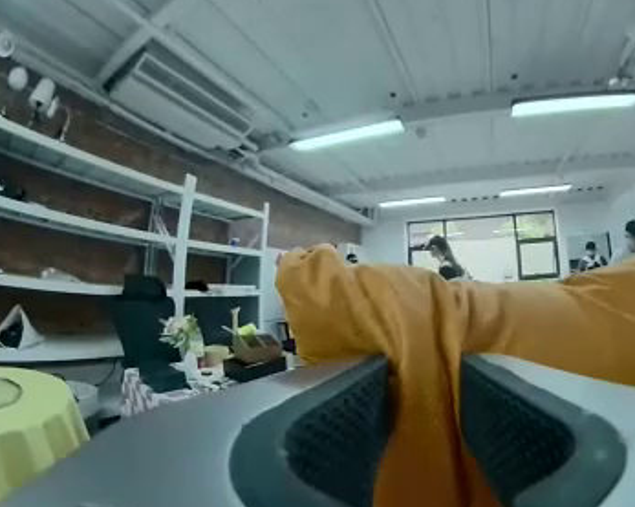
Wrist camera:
Prompt: need distance pixel [522, 194] to pixel [251, 284]
In m, please. Answer in JSON.
Response: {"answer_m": 4.52}

Prompt: Any idea how far pixel [471, 107] is from pixel [478, 249] in m? Answer in JSON.
Response: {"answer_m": 3.06}

Prompt: depth of pixel [522, 194]
In m, please. Answer in JSON.
Response: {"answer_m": 3.87}

Prompt: Estimate the camera's range to pixel [339, 19]. In m, please. Answer in JSON.
Response: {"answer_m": 1.53}

Prompt: Based on this photo, what's the distance between pixel [377, 161] and pixel [299, 218] in m? Answer in JSON.
Response: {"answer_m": 1.55}

Prompt: When you look at this picture and think about how far things are from the camera, which would you say is nearer, pixel [251, 284] or pixel [478, 249]? Answer in JSON.
Response: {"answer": "pixel [251, 284]"}

Prompt: So which is further, pixel [299, 218] or pixel [377, 161]? Answer in JSON.
Response: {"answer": "pixel [299, 218]"}

